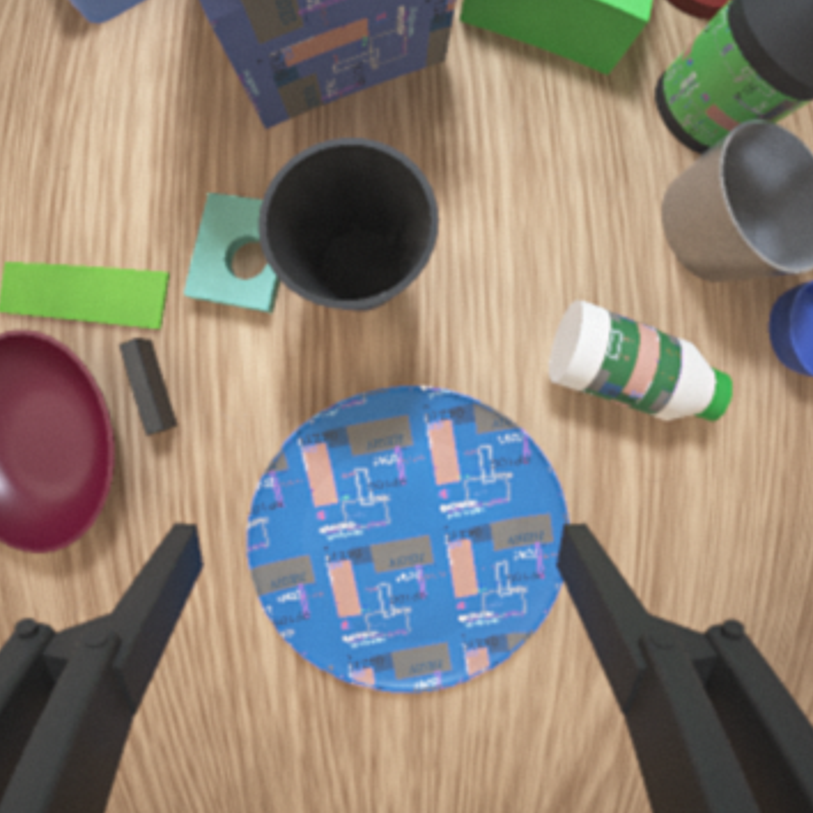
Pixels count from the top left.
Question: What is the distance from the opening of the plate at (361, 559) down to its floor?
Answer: 1 cm

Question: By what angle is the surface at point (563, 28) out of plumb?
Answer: 0 degrees

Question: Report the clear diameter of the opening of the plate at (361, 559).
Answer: 18 cm

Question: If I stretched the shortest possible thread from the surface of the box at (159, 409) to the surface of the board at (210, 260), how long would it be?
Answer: 3 cm

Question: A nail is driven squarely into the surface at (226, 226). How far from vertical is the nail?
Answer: 1 degree

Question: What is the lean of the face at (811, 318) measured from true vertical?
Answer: 89 degrees

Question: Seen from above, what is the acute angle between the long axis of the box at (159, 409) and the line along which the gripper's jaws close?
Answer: 72 degrees

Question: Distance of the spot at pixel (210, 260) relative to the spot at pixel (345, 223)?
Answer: 8 cm

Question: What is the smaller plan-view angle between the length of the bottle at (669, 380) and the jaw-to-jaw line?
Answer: 16 degrees

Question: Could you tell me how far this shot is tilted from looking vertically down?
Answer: 4 degrees

